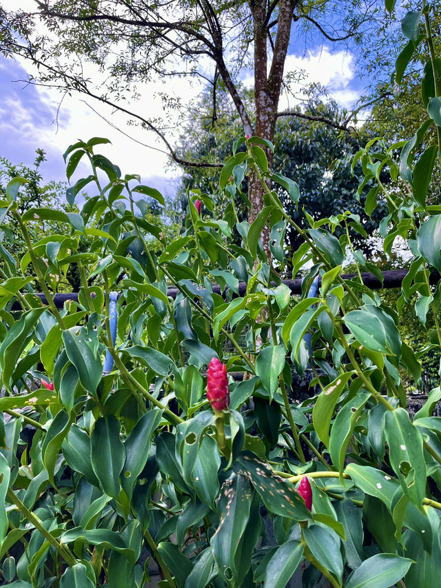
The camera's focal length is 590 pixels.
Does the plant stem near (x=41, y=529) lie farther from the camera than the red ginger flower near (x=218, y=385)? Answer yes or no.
yes

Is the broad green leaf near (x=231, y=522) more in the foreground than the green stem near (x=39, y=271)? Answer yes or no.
yes

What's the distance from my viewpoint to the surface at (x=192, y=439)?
107.5 cm

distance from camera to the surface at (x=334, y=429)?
112.8 cm

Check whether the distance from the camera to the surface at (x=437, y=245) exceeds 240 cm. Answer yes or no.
no

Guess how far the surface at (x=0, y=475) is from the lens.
113.6 cm

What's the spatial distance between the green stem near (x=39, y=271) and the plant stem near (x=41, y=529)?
54.7 cm

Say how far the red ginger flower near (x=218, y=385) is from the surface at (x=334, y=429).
25.0 cm

